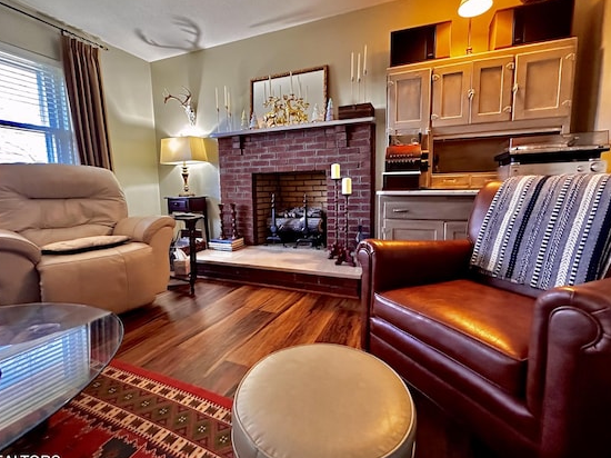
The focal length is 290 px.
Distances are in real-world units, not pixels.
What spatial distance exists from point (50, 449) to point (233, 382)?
1.95 ft

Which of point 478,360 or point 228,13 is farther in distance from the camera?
point 228,13

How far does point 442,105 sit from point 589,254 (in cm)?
160

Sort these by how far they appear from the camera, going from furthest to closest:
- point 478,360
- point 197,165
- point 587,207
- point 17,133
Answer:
point 197,165
point 17,133
point 587,207
point 478,360

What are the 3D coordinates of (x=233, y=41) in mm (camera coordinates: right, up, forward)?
(-785, 2046, 3132)

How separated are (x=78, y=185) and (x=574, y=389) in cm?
286

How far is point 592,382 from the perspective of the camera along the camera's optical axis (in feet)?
2.21

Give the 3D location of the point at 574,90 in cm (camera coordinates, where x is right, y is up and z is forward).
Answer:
(196, 101, 213)

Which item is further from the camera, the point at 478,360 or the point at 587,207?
the point at 587,207

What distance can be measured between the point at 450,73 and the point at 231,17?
2038 millimetres

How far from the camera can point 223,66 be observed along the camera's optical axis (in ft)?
10.6

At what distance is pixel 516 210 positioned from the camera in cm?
128

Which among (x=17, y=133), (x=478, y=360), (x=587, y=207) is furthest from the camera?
(x=17, y=133)

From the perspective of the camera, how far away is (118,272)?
70.8 inches

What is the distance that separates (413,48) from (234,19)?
1693mm

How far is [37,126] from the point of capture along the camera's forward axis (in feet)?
8.75

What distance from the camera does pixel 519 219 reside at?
4.11ft

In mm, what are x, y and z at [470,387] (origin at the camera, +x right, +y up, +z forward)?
(491, -471, 900)

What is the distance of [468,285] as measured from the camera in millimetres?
1263

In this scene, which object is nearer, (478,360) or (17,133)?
(478,360)

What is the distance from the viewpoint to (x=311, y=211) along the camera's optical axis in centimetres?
319

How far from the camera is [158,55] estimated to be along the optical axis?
3.41 meters

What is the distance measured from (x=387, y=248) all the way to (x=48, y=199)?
7.77 ft
